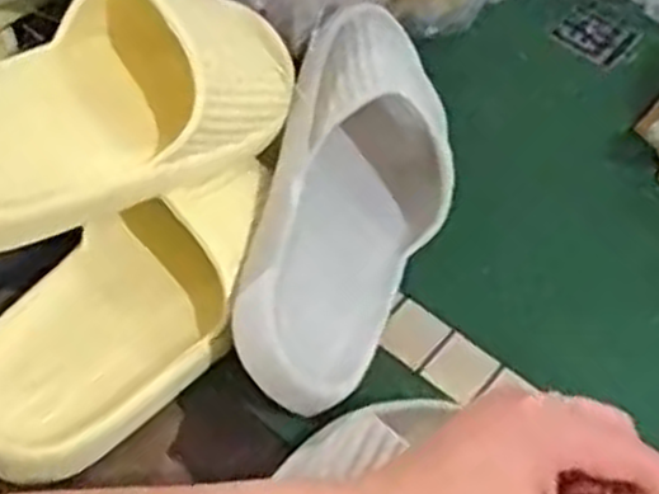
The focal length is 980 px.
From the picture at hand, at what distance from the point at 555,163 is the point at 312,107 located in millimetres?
216

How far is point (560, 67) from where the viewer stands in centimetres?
78.2

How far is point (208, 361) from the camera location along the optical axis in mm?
513

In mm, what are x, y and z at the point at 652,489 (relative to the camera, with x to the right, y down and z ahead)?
(123, 95, 429)

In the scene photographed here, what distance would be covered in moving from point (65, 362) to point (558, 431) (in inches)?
9.11

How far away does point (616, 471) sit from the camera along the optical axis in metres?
0.43

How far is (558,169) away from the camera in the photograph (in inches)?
27.58

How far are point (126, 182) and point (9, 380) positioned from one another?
115 millimetres

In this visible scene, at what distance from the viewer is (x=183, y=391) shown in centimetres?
51.7

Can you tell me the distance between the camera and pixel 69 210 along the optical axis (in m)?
0.46

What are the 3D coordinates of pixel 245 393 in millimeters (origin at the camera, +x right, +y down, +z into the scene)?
(-45, 76, 518)

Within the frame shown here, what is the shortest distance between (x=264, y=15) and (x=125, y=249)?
19.0 cm

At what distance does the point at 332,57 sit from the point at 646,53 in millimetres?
336

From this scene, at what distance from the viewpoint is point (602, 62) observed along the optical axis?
80.3cm

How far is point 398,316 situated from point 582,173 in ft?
0.66

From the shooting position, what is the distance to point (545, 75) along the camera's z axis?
0.77 m

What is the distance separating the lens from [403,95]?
54.7cm

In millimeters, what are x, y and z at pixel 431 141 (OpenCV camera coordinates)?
(53, -59, 563)
